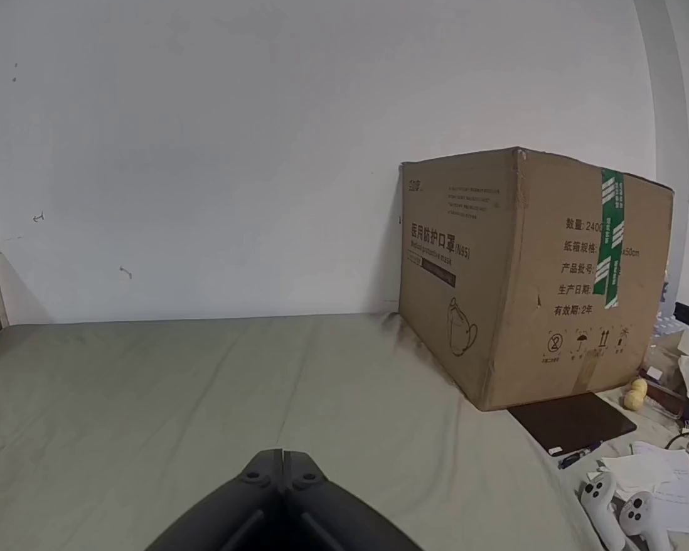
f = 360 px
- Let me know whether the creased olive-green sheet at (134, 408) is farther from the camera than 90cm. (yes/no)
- no
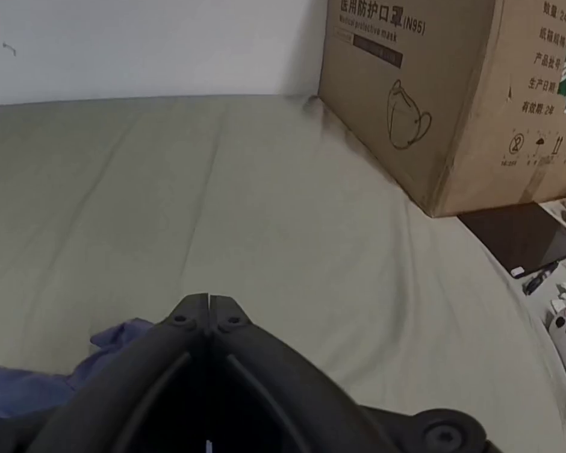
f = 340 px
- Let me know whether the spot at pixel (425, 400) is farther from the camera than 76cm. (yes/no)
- no
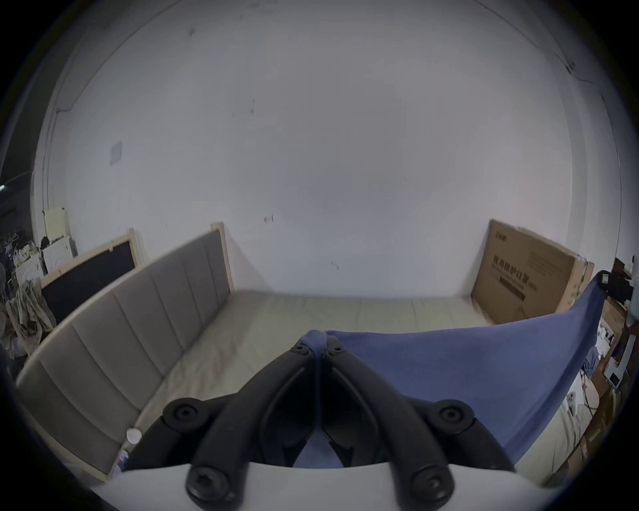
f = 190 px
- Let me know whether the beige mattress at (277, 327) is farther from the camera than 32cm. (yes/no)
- yes
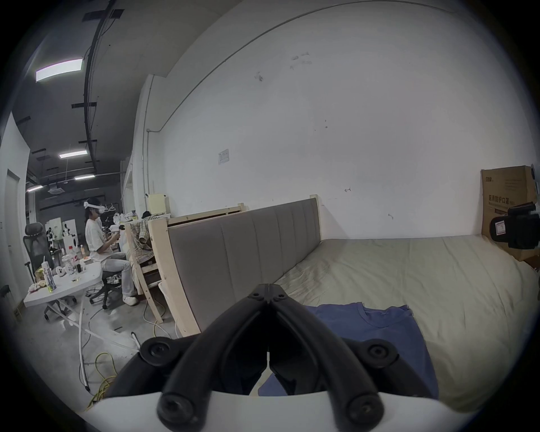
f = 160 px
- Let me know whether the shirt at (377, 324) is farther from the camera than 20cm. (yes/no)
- yes
